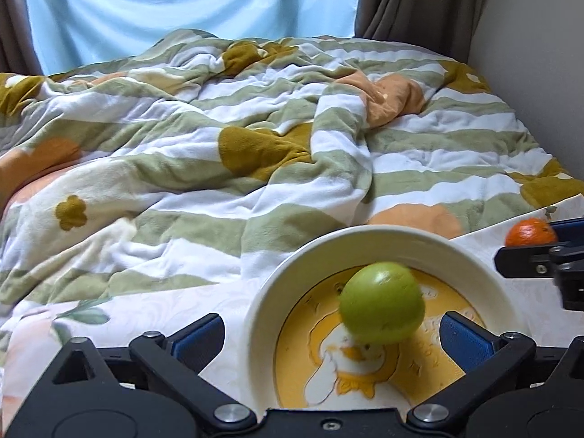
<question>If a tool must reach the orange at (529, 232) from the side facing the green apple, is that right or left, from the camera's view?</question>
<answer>Left.</answer>
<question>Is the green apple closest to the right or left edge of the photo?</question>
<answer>Right.</answer>
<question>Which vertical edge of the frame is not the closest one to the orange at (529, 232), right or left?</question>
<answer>Left.</answer>
